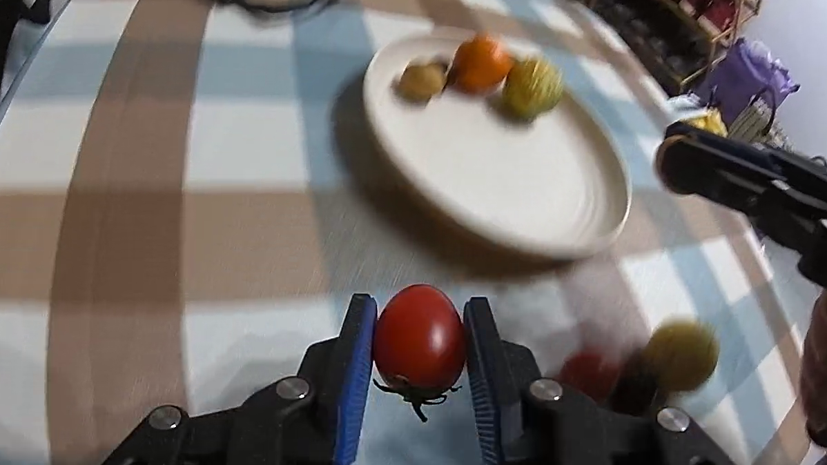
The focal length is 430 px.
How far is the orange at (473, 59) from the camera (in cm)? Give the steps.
Physical span ≈ 4.0 cm
Opposite edges: (459, 46), (498, 84)
Span in the image = √((498 − 459)² + (84 − 46)²) = 54 px
Distance = focal length × physical span / span in the image = 430 × 4.0 / 54 = 31.9 cm
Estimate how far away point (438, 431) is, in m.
0.162
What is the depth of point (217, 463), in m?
0.063
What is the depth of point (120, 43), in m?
0.226
